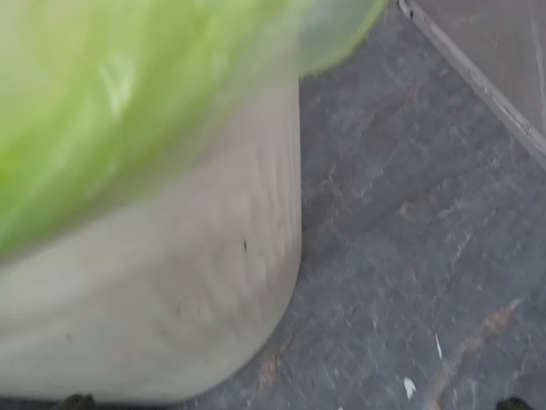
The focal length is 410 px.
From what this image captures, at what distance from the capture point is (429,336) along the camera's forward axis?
281 millimetres

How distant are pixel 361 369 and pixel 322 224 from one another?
0.106 m

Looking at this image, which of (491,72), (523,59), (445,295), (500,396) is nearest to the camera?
(500,396)

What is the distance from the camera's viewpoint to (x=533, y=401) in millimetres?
254

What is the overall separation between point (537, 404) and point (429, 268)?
0.101 m

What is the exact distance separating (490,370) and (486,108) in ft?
0.721

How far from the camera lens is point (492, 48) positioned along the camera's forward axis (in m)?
0.406

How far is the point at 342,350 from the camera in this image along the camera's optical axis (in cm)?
28.5

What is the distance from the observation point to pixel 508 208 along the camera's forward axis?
31.7 cm

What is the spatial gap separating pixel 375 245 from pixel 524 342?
0.385 feet

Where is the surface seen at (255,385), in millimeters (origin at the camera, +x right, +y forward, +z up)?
(-11, 282, -112)

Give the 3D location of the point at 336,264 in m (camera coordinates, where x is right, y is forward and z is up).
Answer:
(0.050, 0.314, -0.042)

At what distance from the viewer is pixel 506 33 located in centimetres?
38.2

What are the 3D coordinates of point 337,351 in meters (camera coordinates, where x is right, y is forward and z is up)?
(0.045, 0.284, -0.094)

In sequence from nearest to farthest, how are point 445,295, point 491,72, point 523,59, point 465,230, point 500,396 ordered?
1. point 500,396
2. point 445,295
3. point 465,230
4. point 523,59
5. point 491,72

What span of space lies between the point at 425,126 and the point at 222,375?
10.26 inches

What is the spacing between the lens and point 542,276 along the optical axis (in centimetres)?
29.0

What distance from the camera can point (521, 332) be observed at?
0.273m

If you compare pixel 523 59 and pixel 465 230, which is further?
pixel 523 59

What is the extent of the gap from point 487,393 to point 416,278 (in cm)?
8.1

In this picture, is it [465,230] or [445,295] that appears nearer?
[445,295]

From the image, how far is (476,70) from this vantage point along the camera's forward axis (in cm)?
42.6

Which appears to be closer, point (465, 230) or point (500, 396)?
point (500, 396)
